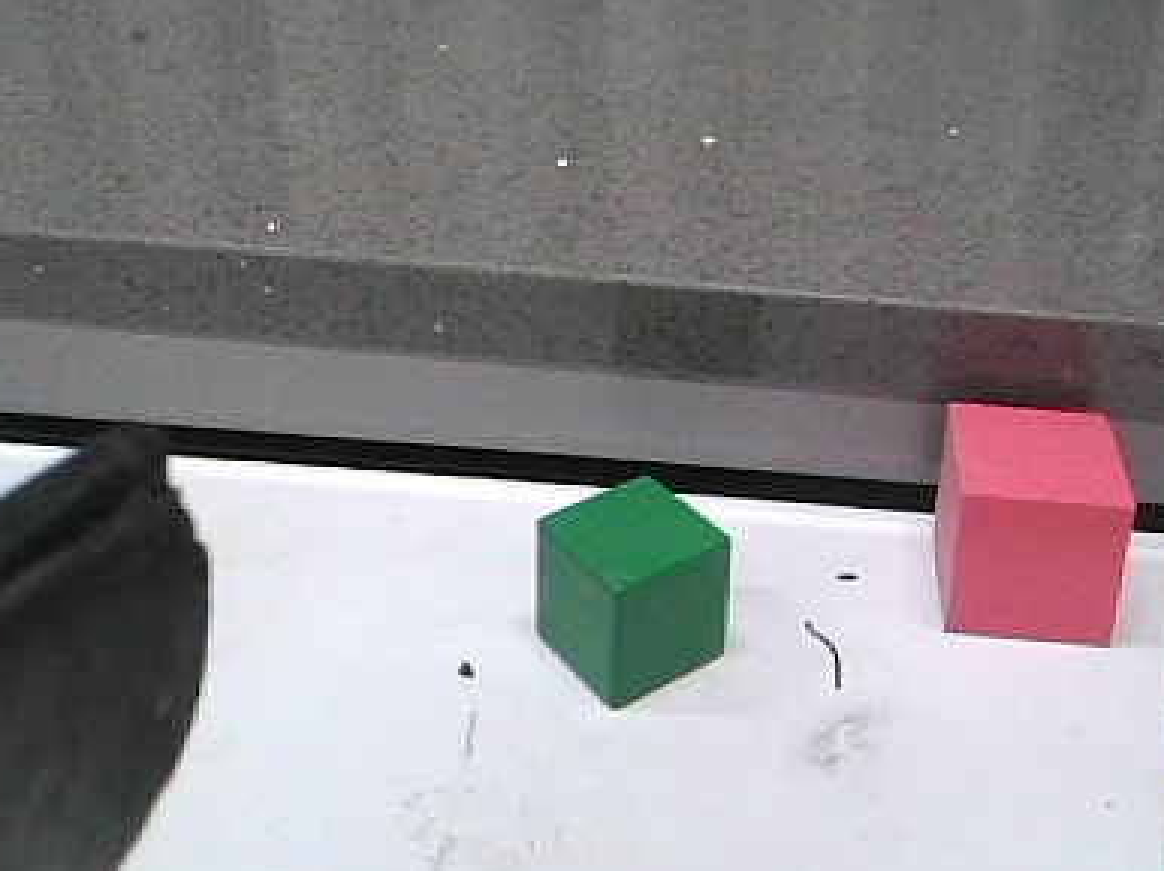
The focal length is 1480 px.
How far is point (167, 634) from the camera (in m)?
0.093
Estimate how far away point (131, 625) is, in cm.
8.9
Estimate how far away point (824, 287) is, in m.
0.562
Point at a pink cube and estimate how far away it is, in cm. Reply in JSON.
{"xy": [1035, 495], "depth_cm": 50.5}
